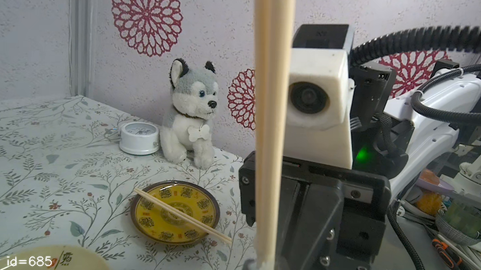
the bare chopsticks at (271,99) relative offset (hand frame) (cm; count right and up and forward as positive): +0, +7, -1
